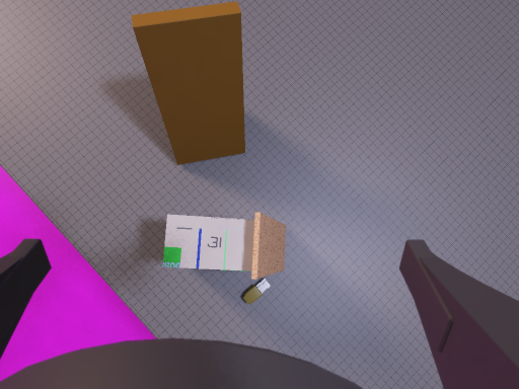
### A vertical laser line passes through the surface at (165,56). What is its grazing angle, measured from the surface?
approx. 21 deg

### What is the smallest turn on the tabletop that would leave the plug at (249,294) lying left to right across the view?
approx. 39 deg

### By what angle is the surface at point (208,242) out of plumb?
approx. 90 deg

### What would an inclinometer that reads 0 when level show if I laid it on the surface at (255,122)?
approx. 0 deg

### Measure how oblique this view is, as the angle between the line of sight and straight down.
approx. 10 deg

